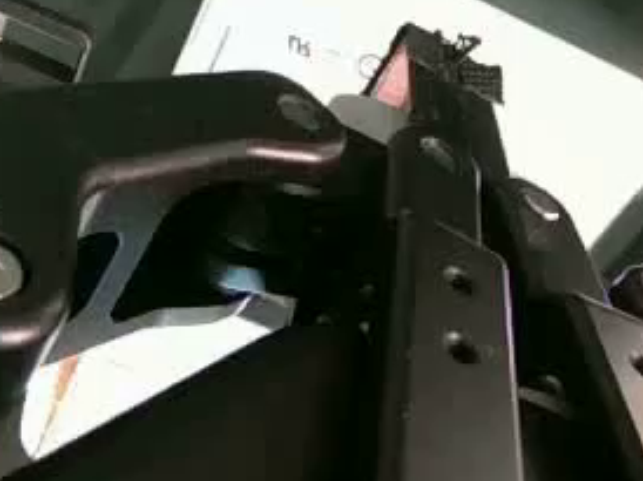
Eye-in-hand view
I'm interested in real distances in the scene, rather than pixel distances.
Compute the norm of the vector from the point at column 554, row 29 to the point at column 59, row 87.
Roughly 14.0 centimetres.

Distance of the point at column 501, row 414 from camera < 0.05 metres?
no

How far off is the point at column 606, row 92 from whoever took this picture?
20.9 centimetres from the camera.

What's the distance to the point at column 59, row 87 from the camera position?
I'd estimate 9.7 centimetres.

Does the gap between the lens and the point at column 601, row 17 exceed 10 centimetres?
yes

